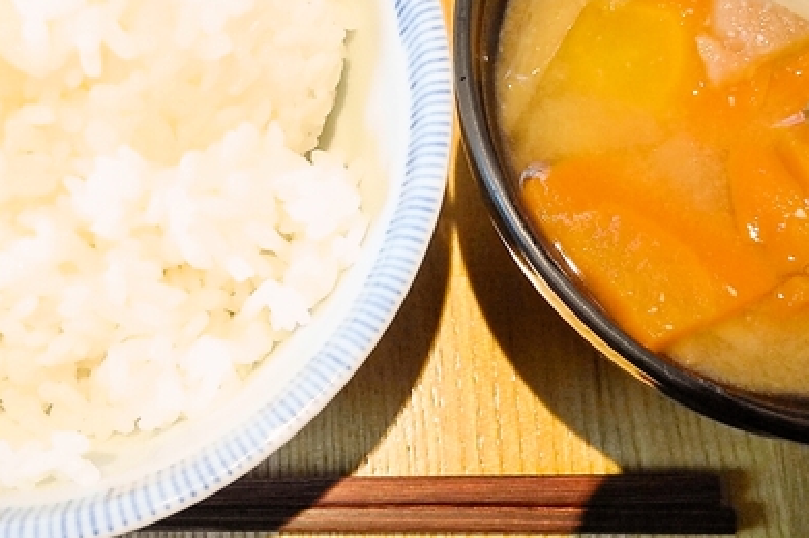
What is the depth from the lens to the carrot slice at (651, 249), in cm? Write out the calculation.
Edges: (566, 160), (709, 325)
Real size parallel to the image plane: about 3.5 cm
Size in pixels = sqrt((709 - 566)^2 + (325 - 160)^2) = 218 px
Focal length: about 1020 px
Distance = focal length * real size / size in pixels = 1020 * 3.5 / 218 = 16.4 cm
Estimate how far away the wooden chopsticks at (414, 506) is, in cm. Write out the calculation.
Edges: (172, 517), (737, 513)
Real size parallel to the image plane: about 10.0 cm
Size in pixels = sqrt((737 - 172)^2 + (517 - 513)^2) = 565 px
Distance = focal length * real size / size in pixels = 1020 * 10.0 / 565 = 18.1 cm
